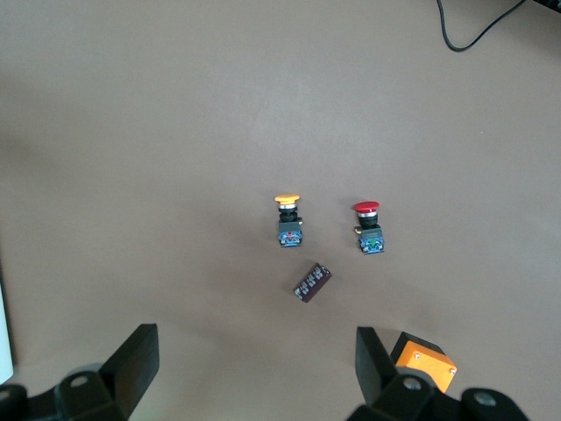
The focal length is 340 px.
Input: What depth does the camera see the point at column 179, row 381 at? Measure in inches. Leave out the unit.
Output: 23.4
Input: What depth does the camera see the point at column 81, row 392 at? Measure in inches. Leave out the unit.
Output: 4.0
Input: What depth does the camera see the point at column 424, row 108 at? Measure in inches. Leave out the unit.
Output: 20.3
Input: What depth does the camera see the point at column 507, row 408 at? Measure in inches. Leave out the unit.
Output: 3.6
